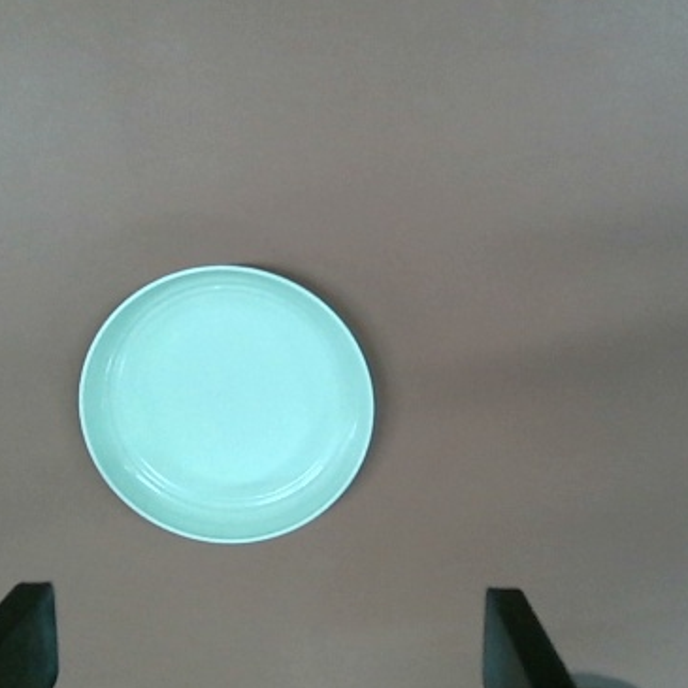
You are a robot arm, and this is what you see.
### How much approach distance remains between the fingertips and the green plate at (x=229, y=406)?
The green plate at (x=229, y=406) is 349 mm ahead.

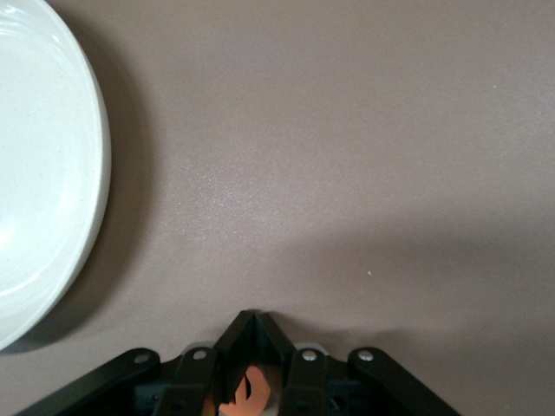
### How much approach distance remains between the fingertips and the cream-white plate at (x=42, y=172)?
The cream-white plate at (x=42, y=172) is 24 mm ahead.

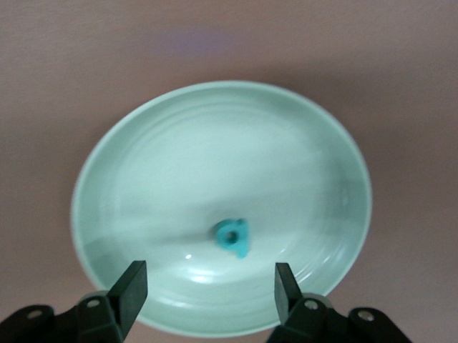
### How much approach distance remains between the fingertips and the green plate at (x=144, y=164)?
The green plate at (x=144, y=164) is 28 mm ahead.

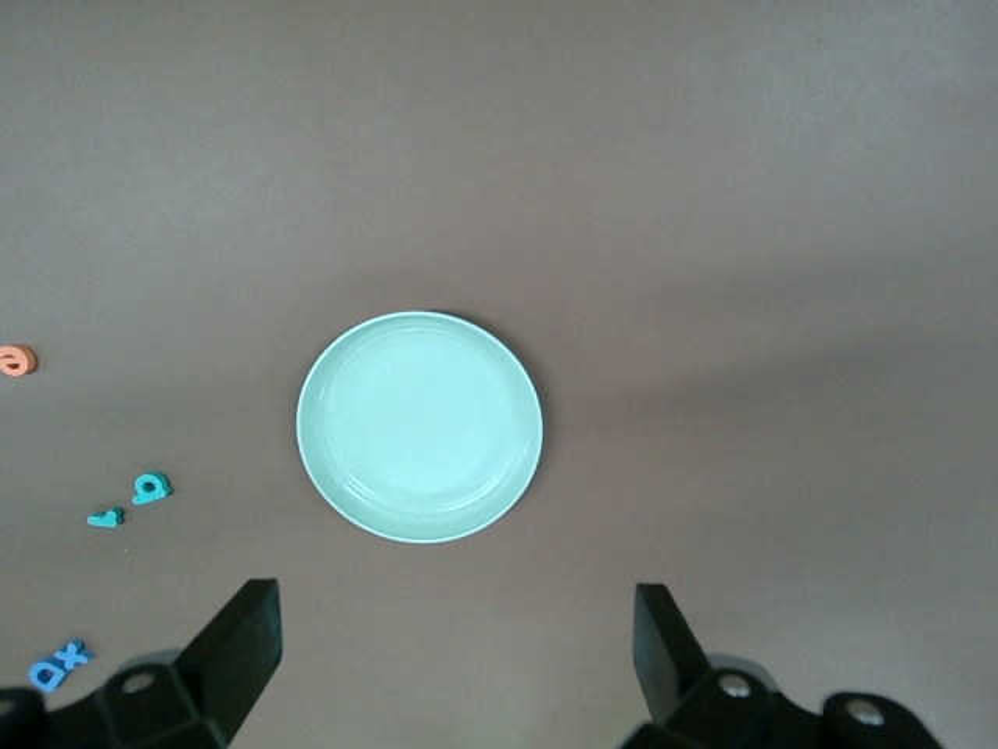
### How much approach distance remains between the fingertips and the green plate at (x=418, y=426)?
The green plate at (x=418, y=426) is 346 mm ahead.

